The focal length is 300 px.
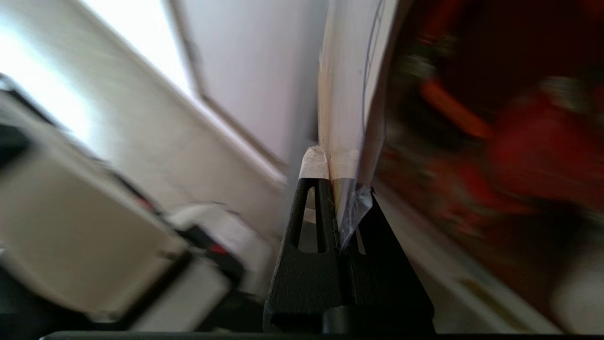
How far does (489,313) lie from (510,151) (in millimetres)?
255

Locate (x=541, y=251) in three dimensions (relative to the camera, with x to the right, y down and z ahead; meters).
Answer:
(0.293, 0.101, 0.384)

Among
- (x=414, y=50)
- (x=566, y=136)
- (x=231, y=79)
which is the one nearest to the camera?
(x=566, y=136)

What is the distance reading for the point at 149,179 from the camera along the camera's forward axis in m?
1.374

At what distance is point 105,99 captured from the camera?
150.7 centimetres

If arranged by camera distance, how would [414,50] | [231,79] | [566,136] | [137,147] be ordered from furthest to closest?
[137,147], [231,79], [414,50], [566,136]

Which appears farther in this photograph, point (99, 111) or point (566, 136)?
point (99, 111)

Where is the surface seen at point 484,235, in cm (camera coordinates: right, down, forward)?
(22.3, 8.1, 38.7)

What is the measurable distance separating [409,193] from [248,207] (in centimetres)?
104.0

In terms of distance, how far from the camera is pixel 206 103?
4.389 ft

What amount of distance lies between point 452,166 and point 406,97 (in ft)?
0.333

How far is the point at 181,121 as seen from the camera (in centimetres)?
149.1

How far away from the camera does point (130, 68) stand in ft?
5.196

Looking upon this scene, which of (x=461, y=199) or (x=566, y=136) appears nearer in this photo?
(x=566, y=136)

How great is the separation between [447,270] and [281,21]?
549 mm

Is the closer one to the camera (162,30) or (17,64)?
(162,30)

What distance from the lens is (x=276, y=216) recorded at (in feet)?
4.465

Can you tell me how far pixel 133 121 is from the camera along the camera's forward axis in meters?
1.472

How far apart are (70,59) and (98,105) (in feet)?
1.132

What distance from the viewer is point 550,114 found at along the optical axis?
0.238 meters

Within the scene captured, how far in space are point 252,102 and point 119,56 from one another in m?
1.060

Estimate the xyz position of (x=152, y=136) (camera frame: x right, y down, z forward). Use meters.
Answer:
(-0.726, -0.161, 1.450)

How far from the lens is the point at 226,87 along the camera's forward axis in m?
1.108
